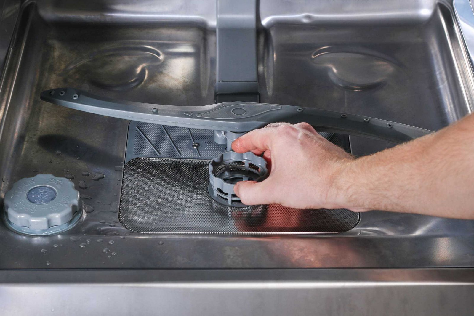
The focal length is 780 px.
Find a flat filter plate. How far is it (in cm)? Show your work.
Position in the image: (199, 212)
Opposite edges: (123, 189), (352, 227)
Size in the image = √((352 - 123)² + (227 - 189)²) = 232 px
Actual size ≈ 24.6 cm
Distance from the camera = focal length · actual size / size in the image = 780 · 24.6 / 232 = 82.7 cm
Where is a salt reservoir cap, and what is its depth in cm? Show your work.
Position in the image: (41, 202)
Opposite edges: (5, 206), (78, 197)
Size in the image = √((78 - 5)² + (206 - 197)²) = 74 px
Actual size ≈ 7.4 cm
Distance from the camera = focal length · actual size / size in the image = 780 · 7.4 / 74 = 78.0 cm
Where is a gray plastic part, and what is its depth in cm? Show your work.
Position in the image: (231, 119)
Opposite edges: (41, 96), (427, 130)
Size in the image = √((427 - 41)² + (130 - 96)²) = 387 px
Actual size ≈ 41.8 cm
Distance from the camera = focal length · actual size / size in the image = 780 · 41.8 / 387 = 84.2 cm
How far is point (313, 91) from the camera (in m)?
0.973
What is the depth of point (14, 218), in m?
0.765
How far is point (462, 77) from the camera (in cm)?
95.9
